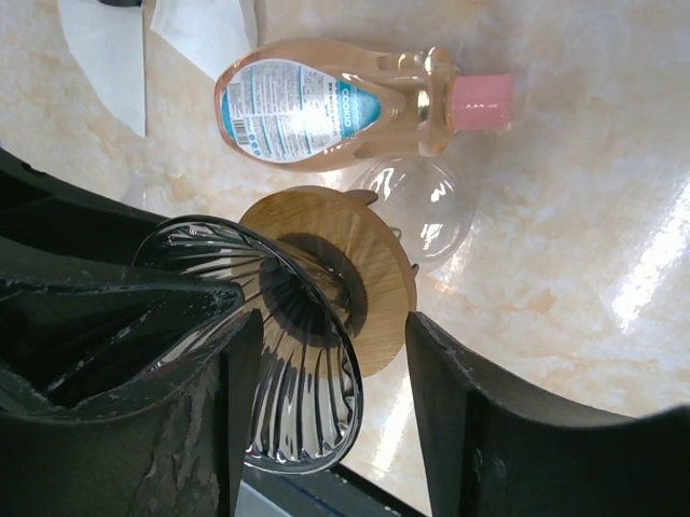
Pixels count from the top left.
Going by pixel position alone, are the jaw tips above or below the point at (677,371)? above
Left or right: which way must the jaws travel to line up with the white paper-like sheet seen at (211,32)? left
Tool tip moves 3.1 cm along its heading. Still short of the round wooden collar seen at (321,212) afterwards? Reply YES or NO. YES
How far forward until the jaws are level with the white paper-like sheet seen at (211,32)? 27.9 cm
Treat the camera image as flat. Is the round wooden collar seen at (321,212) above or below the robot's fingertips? above
